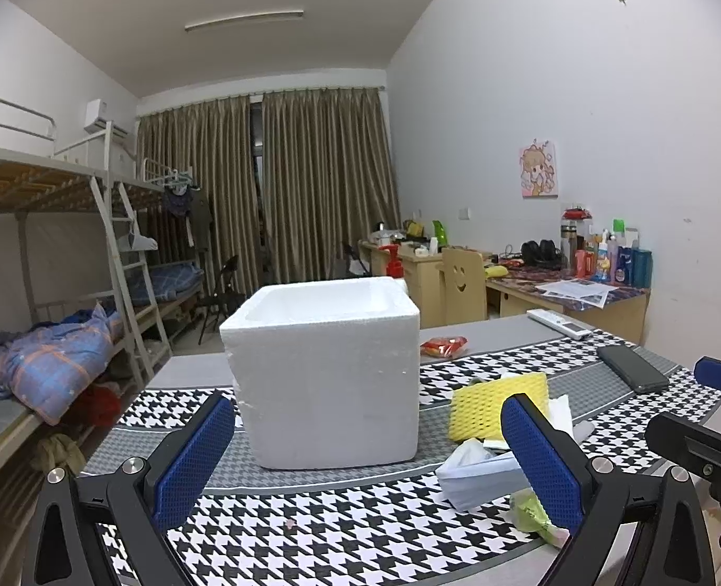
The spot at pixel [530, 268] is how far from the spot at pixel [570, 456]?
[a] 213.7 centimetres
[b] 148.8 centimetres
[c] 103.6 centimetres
[b] 148.8 centimetres

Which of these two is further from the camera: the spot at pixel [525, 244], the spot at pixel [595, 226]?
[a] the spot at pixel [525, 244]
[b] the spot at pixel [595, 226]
[a] the spot at pixel [525, 244]

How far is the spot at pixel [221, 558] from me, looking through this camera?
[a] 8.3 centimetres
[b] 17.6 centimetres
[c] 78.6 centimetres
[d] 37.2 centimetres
[b] 17.6 centimetres

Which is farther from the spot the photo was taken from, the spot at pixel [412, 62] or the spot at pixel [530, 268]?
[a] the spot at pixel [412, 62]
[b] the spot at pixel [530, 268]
[a] the spot at pixel [412, 62]

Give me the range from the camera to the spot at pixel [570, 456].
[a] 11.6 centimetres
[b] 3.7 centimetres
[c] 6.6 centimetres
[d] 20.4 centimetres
[c] 6.6 centimetres

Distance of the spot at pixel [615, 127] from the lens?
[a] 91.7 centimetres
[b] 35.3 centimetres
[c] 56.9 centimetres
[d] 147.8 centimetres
[a] 91.7 centimetres

